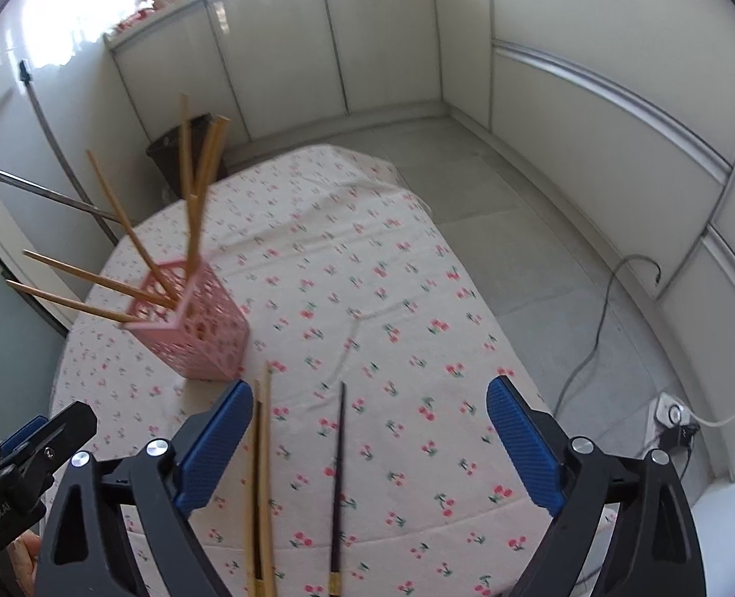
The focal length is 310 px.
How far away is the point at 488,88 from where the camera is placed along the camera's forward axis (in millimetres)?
764

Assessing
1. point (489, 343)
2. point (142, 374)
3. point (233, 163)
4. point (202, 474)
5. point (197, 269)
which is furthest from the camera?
point (233, 163)

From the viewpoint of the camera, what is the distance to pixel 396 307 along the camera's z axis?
299 millimetres

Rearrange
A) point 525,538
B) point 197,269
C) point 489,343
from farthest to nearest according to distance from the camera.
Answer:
point 489,343 > point 197,269 > point 525,538

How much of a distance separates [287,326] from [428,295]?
0.142 m

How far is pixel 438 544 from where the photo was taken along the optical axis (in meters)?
0.168

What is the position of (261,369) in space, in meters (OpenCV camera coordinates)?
(-0.101, 0.067, 0.279)

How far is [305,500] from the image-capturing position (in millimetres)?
201

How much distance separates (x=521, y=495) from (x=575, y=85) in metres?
0.731

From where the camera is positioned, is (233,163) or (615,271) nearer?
(615,271)

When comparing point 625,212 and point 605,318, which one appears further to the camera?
point 605,318

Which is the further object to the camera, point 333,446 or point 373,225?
point 373,225

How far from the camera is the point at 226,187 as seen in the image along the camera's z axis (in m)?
0.497

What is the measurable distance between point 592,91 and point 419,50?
795mm

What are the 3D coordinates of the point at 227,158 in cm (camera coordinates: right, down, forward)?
(-58.5, -58.3, 111.3)

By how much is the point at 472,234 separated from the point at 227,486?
27.65 inches

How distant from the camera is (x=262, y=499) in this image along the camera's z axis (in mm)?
201

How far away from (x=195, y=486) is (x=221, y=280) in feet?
1.098

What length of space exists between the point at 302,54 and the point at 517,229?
949mm

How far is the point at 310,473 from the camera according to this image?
0.705 ft

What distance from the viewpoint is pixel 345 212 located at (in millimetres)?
401

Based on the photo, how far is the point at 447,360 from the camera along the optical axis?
258mm

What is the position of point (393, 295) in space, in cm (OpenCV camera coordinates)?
(2.6, -0.3, 30.8)
